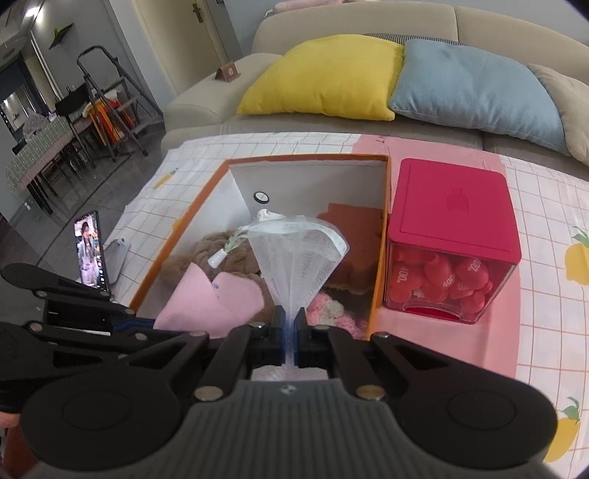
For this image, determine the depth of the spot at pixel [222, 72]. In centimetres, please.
approx. 84.0 centimetres
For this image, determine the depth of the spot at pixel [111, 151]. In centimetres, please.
approx. 209.8 centimetres
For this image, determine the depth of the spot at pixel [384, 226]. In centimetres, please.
approx. 21.2 centimetres
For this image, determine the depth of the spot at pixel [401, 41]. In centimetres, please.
approx. 66.1 centimetres
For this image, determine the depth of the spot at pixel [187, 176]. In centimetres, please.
approx. 58.2 centimetres
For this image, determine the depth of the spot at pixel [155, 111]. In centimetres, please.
approx. 199.8 centimetres
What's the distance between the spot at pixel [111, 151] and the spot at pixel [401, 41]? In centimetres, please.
approx. 252.9 centimetres
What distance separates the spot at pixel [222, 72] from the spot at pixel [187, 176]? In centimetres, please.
approx. 54.7 centimetres
